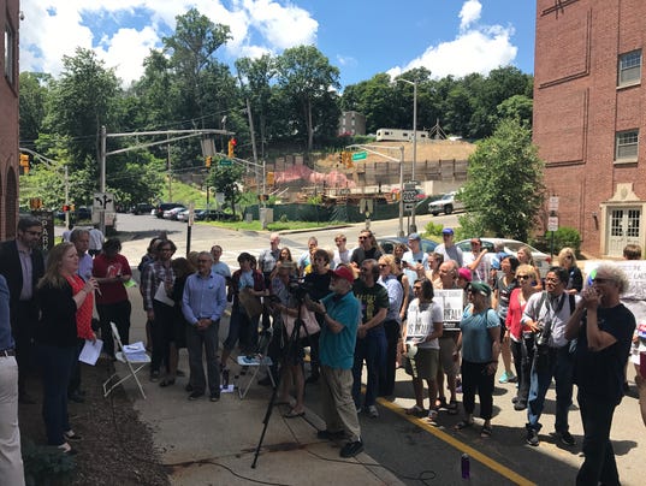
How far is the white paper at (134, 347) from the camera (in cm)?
726.0
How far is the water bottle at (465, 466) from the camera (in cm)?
402.0
